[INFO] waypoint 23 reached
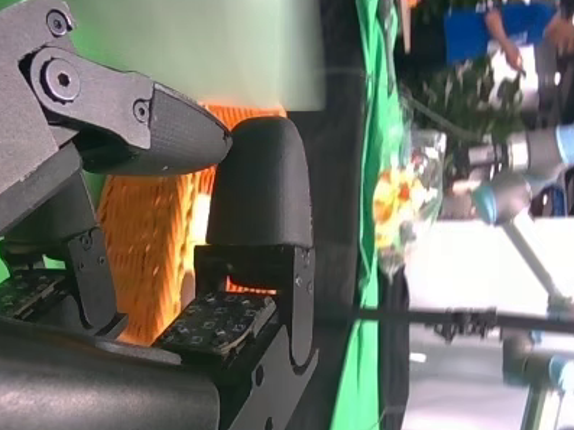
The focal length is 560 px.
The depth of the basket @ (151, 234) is 34.1 centimetres.
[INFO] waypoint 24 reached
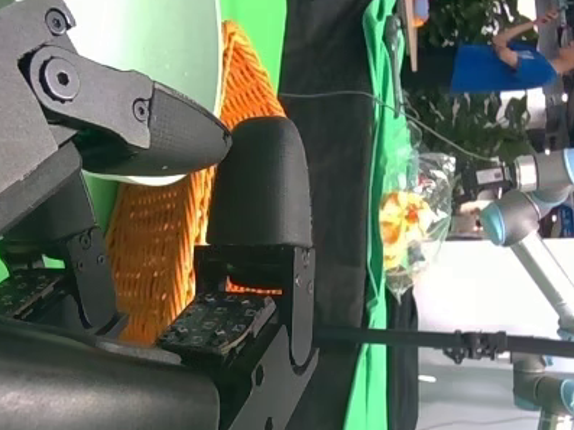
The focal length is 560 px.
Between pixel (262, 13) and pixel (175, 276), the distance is 50.7 centimetres.
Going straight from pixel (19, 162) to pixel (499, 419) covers 180.3 centimetres.
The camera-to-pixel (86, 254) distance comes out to 16.4 centimetres.
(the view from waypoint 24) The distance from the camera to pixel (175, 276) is 31.8 centimetres.
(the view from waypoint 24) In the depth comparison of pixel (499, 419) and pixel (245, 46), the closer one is pixel (245, 46).
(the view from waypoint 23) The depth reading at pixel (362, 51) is 113.4 centimetres.
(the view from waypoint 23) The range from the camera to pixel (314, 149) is 107.5 centimetres.
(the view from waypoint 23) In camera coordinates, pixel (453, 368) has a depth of 164.1 centimetres.
